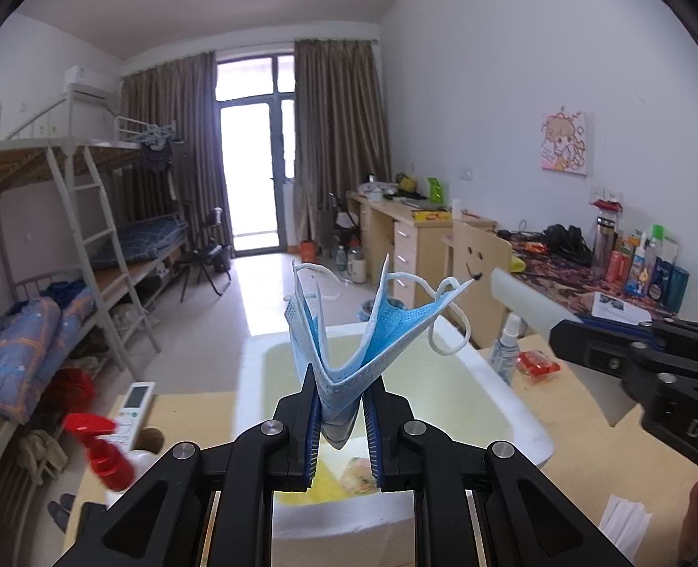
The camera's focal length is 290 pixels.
What is the depth separation between the point at (175, 372) and the point at (343, 61), the farther of the two in meters? Answer in a sentence. -> From the camera, the point at (343, 61) is more distant than the point at (175, 372) by 1.33 metres.
Check which of the point at (224, 324) and the point at (297, 257) is farther from the camera. Answer in a sentence. -> Of the pair the point at (224, 324) and the point at (297, 257), the one farther out is the point at (297, 257).
What's the camera depth reading for the point at (546, 390) in meters? Answer in a sentence. -> Judging by eye, the point at (546, 390) is 0.35 metres from the camera.
i need the depth for the point at (335, 154)
In meters, please. Answer in a sentence. -> The estimated depth of the point at (335, 154) from the camera is 3.20 metres.
What's the depth of the point at (197, 75) in this frame in meters? Answer in a sentence. -> The camera is separated from the point at (197, 75) by 2.47 metres.
How distant is the point at (546, 390) from the point at (224, 324) in meters? Answer in a sentence. -> The point at (224, 324) and the point at (546, 390) sit about 2.07 metres from each other.
The point at (175, 372) is how far from the point at (335, 154) in meters? Answer in a sentence. -> distance from the point at (335, 154) to the point at (175, 372) is roughly 2.82 metres
How far does the point at (297, 257) sit from the point at (197, 75) in meters? Answer in a sentence. -> Measured in 3D, the distance from the point at (197, 75) to the point at (297, 257) is 2.67 metres.
